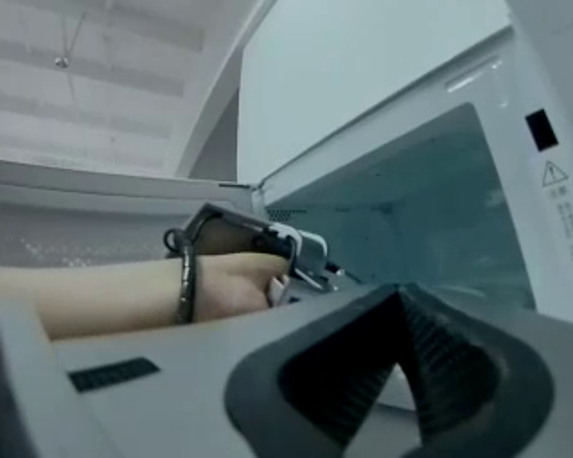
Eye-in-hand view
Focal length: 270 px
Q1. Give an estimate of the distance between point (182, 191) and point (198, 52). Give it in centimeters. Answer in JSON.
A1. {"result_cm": 402.6}

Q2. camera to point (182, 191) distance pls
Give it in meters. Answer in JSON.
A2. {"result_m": 0.332}

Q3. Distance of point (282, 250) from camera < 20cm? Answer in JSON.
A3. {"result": false}

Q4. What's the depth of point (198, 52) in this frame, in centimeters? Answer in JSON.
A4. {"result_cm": 343.3}

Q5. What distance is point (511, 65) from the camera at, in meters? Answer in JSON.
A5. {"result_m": 0.094}

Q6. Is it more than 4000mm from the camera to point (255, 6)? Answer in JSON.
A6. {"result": false}

